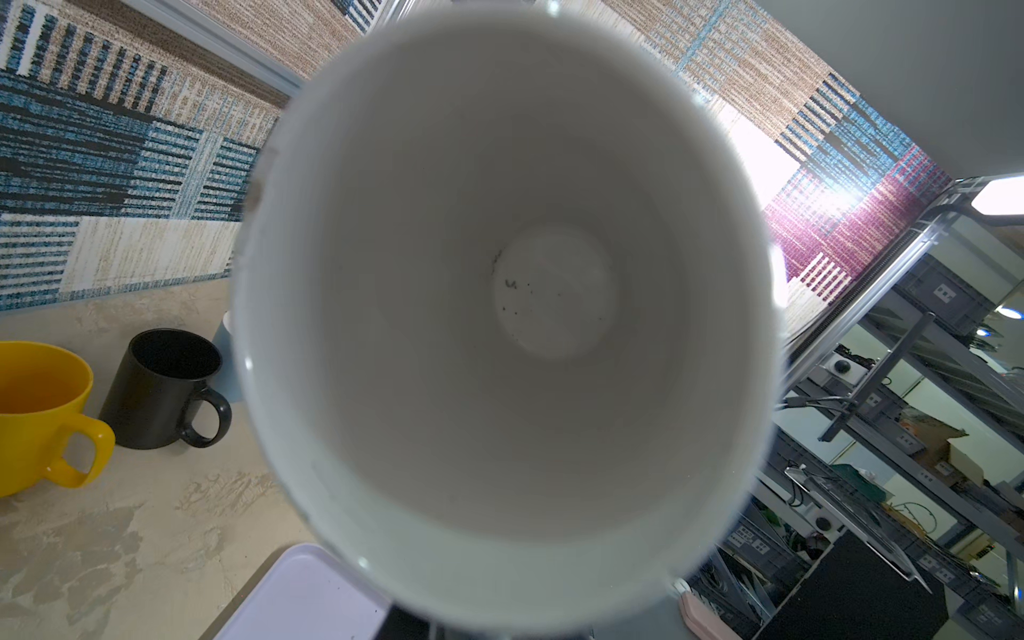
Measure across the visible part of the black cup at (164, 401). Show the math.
Actual span ≈ 12.1 cm
Endpoints: (163, 328), (166, 445)
Apparent span = √((166 − 163)² + (445 − 328)²) = 117 px
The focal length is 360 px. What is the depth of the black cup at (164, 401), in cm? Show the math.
Distance = focal length × actual span / apparent span = 360 × 12.1 / 117 = 37.2 cm
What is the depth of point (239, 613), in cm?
32.9
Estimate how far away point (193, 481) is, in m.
0.391
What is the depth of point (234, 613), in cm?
32.6
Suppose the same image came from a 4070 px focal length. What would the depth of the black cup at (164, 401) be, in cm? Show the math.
Distance = focal length × actual span / apparent span = 4070 × 12.1 / 117 = 420.9 cm
